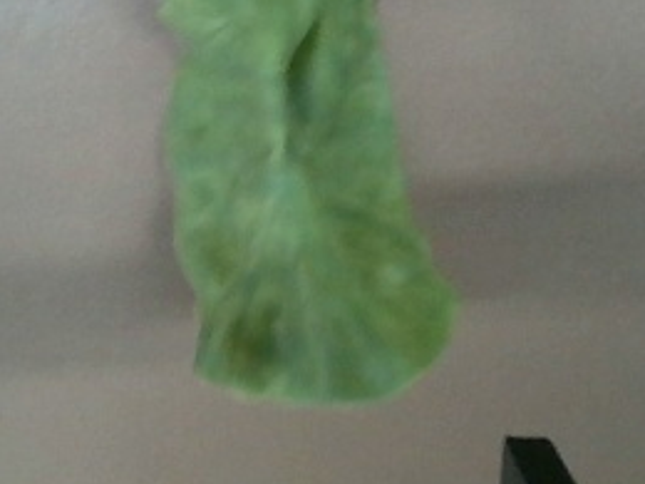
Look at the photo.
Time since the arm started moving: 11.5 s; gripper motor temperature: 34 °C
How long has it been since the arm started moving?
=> It has been 11.5 s since the arm started moving.
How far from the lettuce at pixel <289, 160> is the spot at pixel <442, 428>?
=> 9.8 cm
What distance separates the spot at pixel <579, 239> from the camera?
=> 26.3 cm
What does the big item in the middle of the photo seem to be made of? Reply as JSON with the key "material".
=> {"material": "leafy plant matter, or a soft imitation of it"}
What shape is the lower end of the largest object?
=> Rounded and slightly flared
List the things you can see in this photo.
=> Lettuce leaf, greyish surface, dark object at the bottom edge
